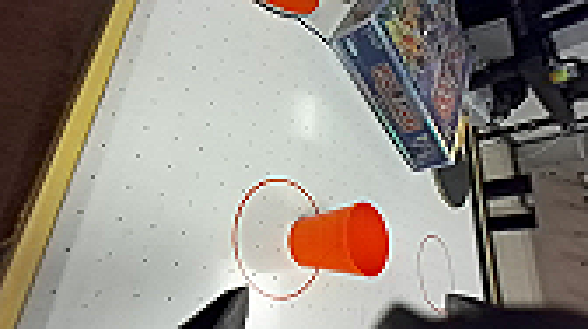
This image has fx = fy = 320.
Which piece, right or left, would the yellow edge strip land in if the picture were sliced top to bottom at a point between the orange cup and the yellow edge strip?
a) right
b) left
b)
If the image were mistakenly rotated 180 degrees, which side of centre would the yellow edge strip land on, left or right?
a) right
b) left
a)
Is it correct to say that the yellow edge strip sits nearer to the camera than the orange cup?
a) no
b) yes
b)
